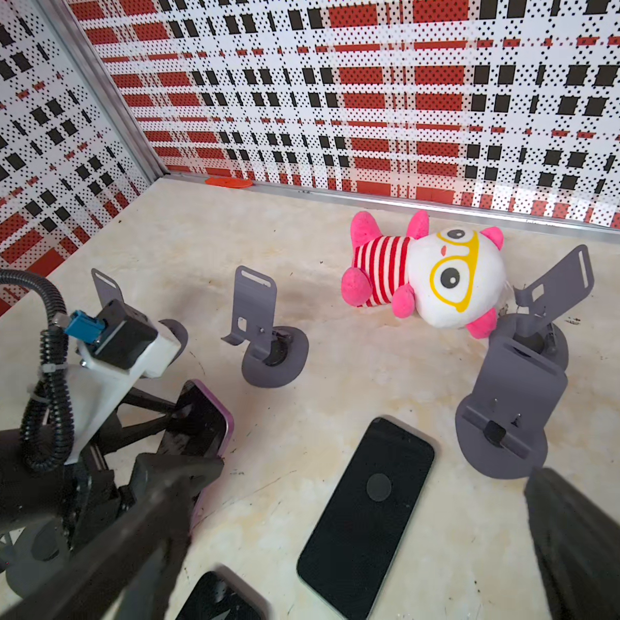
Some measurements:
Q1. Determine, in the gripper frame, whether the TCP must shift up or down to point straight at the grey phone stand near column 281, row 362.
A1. The gripper should go down.

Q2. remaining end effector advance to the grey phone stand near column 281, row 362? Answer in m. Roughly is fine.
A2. 0.29 meters forward.

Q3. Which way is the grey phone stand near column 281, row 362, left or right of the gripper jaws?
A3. Left, that's it.

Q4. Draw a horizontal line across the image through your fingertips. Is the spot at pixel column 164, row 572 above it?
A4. No.

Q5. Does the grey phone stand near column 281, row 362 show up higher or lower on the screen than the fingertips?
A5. In the photo, the grey phone stand near column 281, row 362 appears higher than the fingertips.

